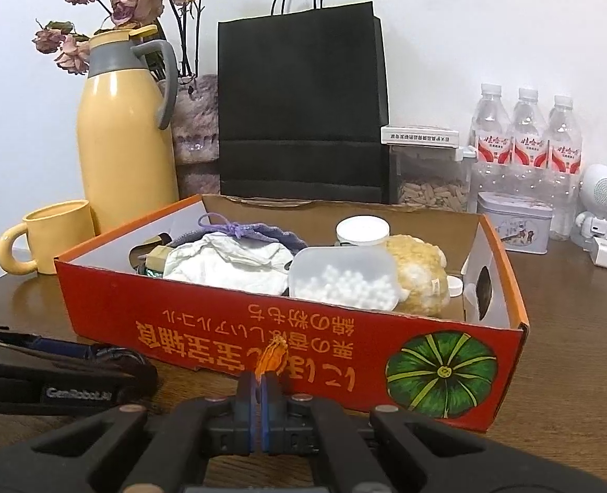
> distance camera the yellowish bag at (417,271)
The yellowish bag at (417,271) sits about 26.3 cm away.
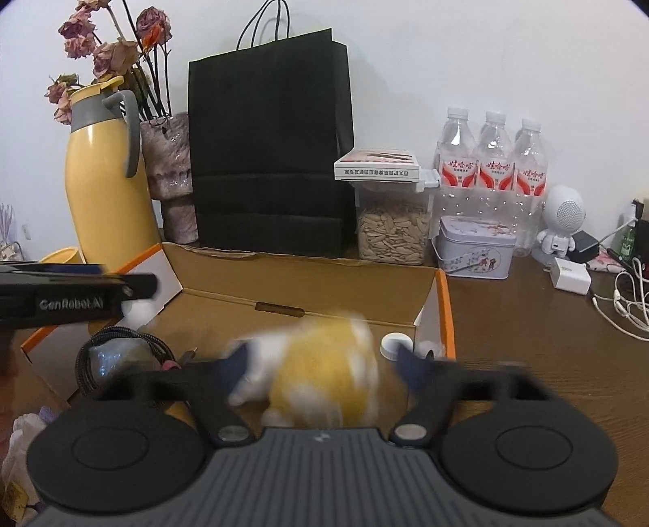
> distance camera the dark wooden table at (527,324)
The dark wooden table at (527,324) sits about 28.5 cm away.
